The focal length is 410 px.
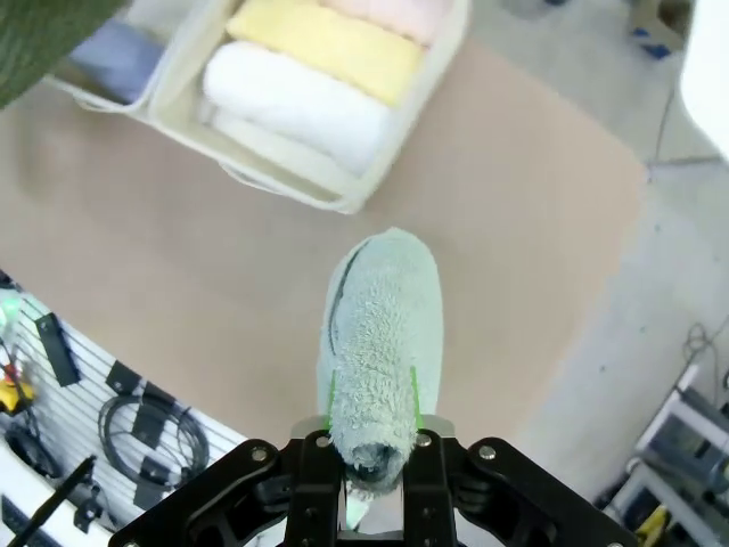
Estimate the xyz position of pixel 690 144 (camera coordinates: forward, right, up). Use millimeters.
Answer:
(1310, 1401, 604)

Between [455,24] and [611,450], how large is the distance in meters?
1.886

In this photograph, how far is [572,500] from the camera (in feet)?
0.257

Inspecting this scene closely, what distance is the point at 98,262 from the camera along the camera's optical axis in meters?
0.490

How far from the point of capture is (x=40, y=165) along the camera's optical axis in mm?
464

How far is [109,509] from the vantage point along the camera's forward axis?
0.717 metres

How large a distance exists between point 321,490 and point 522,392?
0.495m

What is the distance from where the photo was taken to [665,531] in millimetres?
1476

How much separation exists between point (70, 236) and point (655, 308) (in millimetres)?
1888

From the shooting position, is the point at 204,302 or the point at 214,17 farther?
the point at 204,302

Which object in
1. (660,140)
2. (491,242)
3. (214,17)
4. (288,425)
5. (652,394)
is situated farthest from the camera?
(652,394)

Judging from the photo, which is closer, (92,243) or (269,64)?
(269,64)

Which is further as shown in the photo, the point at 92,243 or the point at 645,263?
the point at 645,263

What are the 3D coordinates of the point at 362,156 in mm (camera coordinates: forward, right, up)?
(403, -3, 128)

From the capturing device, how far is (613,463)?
1.558m

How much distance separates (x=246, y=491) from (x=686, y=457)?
2.188 meters

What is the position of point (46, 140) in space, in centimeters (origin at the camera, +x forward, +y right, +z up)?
(45.7, -47.5, 21.4)

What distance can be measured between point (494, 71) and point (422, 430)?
472 millimetres

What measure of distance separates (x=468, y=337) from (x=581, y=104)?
1.276 m

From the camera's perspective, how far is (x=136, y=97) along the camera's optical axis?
387 mm

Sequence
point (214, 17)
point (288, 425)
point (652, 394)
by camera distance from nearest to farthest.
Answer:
point (214, 17) < point (288, 425) < point (652, 394)

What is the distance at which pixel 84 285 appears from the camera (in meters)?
0.496

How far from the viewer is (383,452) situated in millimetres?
101
